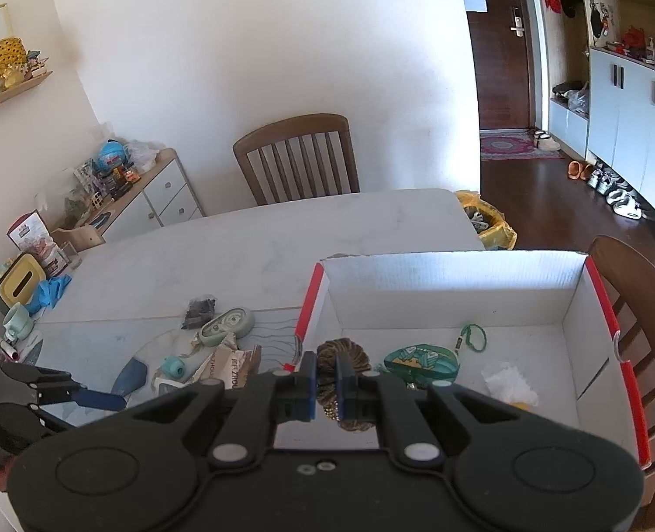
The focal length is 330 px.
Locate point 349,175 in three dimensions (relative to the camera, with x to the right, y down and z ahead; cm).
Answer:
(8.1, -34.2, 119.8)

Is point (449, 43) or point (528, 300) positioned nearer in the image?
point (528, 300)

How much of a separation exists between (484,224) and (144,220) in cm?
131.4

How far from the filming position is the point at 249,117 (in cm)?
115.9

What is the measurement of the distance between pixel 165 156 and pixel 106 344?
40.95 inches

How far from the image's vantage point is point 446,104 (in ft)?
3.49

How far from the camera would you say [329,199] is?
2.047ft

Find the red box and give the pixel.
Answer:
[465,282]

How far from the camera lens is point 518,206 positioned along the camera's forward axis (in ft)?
5.51

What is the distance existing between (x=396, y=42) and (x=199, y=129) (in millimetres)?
844

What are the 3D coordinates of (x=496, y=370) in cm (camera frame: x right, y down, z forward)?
(17.4, 10.6, 29.0)

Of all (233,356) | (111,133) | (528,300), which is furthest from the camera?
(111,133)

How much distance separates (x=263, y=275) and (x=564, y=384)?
17.19 inches

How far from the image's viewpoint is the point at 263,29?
92.3 cm

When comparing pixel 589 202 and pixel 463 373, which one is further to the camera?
pixel 589 202

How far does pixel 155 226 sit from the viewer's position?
1103 millimetres

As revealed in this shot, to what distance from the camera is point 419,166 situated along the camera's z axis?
125.0 centimetres

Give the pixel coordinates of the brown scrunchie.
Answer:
(355, 350)

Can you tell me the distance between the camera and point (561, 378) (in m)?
0.26
